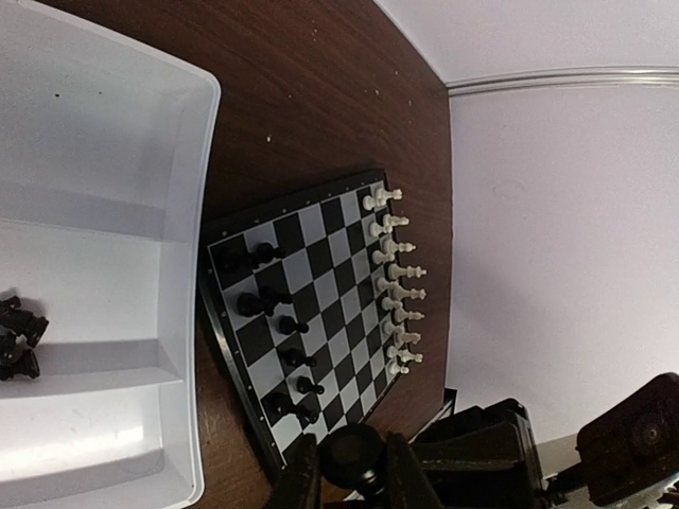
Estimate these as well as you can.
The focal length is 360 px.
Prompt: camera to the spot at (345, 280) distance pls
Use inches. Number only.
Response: 14.1

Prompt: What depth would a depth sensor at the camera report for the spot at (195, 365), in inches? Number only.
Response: 9.1

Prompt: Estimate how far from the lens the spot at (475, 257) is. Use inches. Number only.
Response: 28.9

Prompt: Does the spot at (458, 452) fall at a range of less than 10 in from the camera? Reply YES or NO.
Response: YES

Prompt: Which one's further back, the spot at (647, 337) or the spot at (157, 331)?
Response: spot at (647, 337)

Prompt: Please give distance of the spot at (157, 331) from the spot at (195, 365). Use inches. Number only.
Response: 1.7

